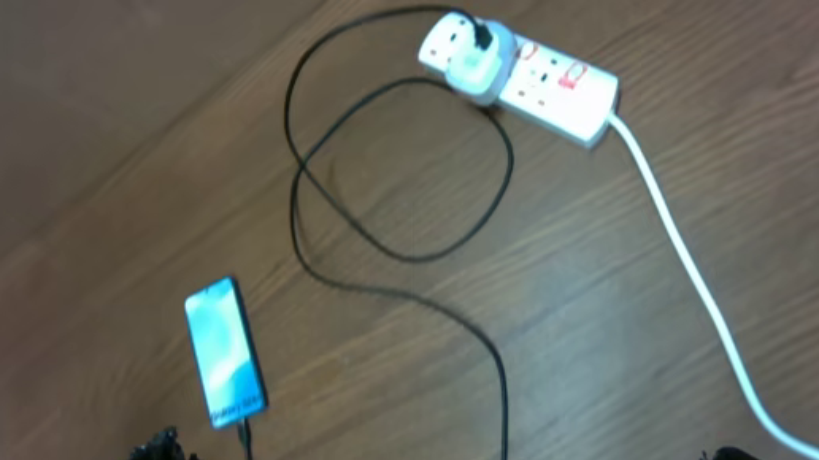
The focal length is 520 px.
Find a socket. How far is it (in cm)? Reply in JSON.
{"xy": [561, 92], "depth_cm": 47.2}
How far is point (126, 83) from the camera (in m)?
0.590
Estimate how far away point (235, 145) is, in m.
0.623
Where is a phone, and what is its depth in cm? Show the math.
Location: (215, 308)
Edge pixels: (208, 286), (241, 418)
Size in pixels = √((241 − 208)² + (418 − 286)²) = 136 px
Real size ≈ 15.7 cm
Depth = focal length × real size / size in pixels = 520 × 15.7 / 136 = 60.0 cm
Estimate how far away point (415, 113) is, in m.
0.549
